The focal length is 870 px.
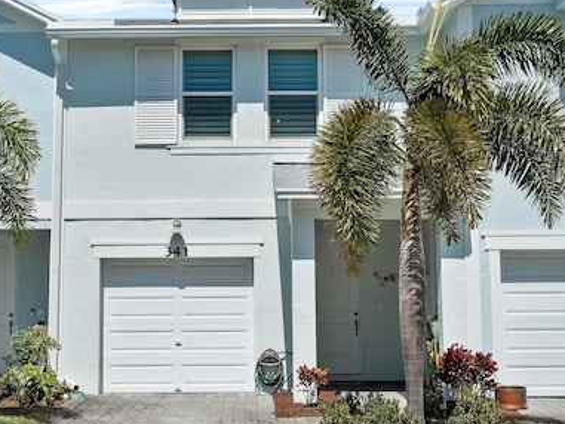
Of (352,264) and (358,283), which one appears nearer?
(352,264)

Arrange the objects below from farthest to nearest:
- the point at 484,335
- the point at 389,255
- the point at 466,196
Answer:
the point at 389,255
the point at 484,335
the point at 466,196

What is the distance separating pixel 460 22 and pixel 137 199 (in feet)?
19.7

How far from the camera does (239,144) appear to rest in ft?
47.7

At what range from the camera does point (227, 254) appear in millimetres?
14343

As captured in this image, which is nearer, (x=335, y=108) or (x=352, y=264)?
(x=352, y=264)

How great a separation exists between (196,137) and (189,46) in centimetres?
154

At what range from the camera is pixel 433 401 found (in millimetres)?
11636

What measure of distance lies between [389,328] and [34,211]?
21.7ft

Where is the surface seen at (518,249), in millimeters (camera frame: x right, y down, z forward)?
(3705, 596, 13787)

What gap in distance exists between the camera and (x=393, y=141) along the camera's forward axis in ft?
31.8

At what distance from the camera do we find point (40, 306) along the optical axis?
613 inches

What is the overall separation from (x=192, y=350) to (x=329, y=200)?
231 inches

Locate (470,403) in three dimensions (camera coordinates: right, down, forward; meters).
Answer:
(2.07, 2.11, 9.58)

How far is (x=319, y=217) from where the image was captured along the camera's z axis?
557 inches

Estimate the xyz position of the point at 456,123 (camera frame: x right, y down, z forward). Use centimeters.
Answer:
(179, -91, 905)

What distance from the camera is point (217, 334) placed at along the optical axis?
1441 cm

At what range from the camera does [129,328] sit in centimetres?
1439

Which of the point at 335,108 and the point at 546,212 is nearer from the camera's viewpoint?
the point at 546,212

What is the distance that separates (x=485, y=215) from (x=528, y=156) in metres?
3.88

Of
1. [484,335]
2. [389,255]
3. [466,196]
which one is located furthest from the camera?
[389,255]

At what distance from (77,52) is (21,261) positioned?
398 centimetres

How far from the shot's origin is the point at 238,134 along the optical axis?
1461cm
